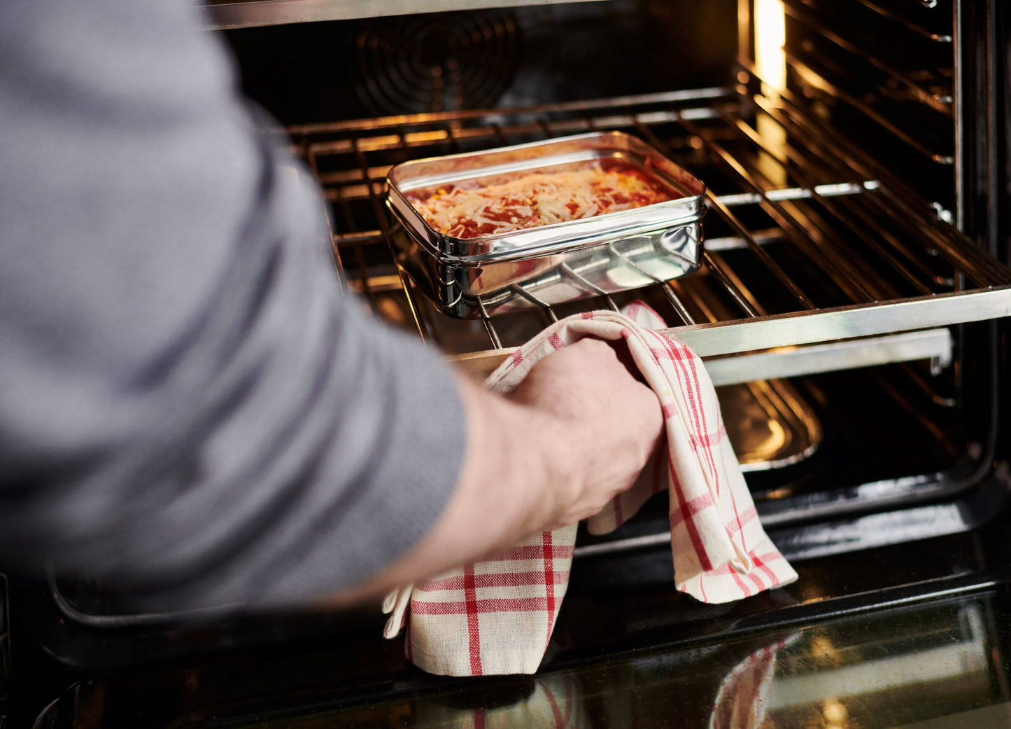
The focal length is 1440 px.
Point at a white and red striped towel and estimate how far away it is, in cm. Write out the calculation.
Position in the image: (538, 566)
Edges: (426, 669), (720, 414)
Size in the image = sqrt((720 - 426)^2 + (669 - 414)^2) = 389 px
Actual size: about 21.9 cm
Distance = focal length * actual size / size in the image = 1440 * 21.9 / 389 = 81.1 cm
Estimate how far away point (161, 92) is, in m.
0.533
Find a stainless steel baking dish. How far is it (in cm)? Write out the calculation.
Position in the image: (553, 244)
Edges: (392, 241), (699, 220)
Size in the image = sqrt((699 - 392)^2 + (241 - 220)^2) = 308 px
Actual size: about 19.0 cm
Distance = focal length * actual size / size in the image = 1440 * 19.0 / 308 = 88.8 cm
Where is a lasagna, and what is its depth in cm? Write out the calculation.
Position in the image: (537, 197)
Edges: (420, 211), (660, 183)
Size in the image = sqrt((660 - 420)^2 + (211 - 183)^2) = 242 px
Actual size: about 16.2 cm
Distance = focal length * actual size / size in the image = 1440 * 16.2 / 242 = 96.4 cm
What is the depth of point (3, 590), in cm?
85.6
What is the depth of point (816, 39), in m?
1.060
